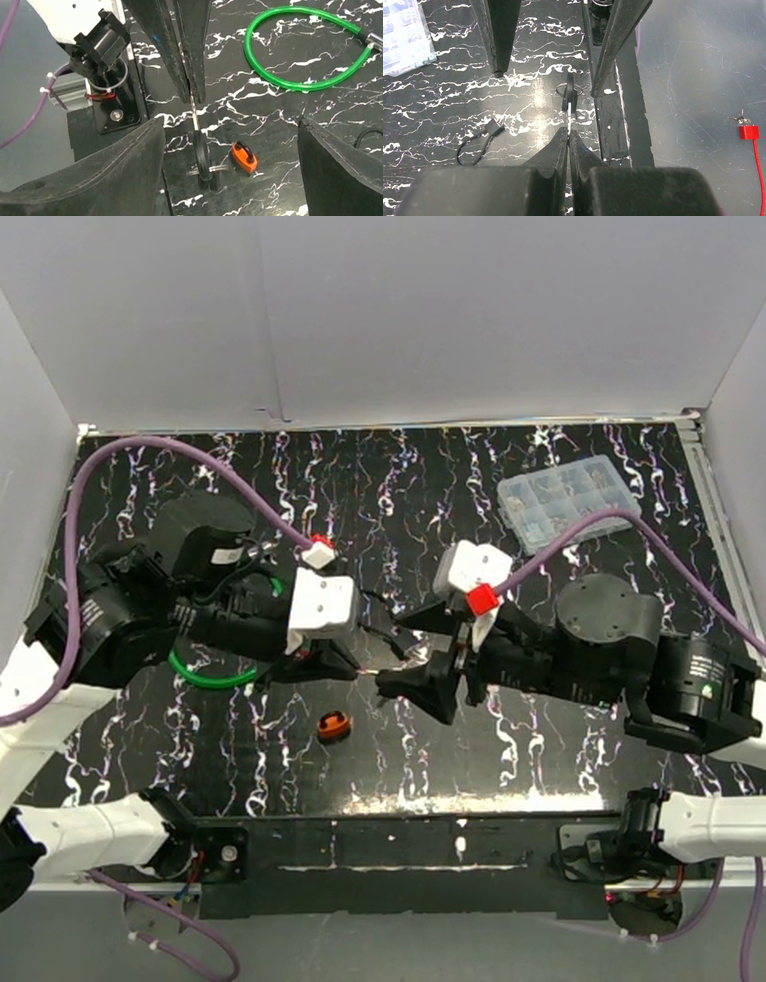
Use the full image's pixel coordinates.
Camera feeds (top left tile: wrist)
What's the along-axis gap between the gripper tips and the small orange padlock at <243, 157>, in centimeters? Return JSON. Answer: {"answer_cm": 13.3}
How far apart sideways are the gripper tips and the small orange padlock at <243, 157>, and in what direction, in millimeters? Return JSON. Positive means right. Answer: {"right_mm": 22}
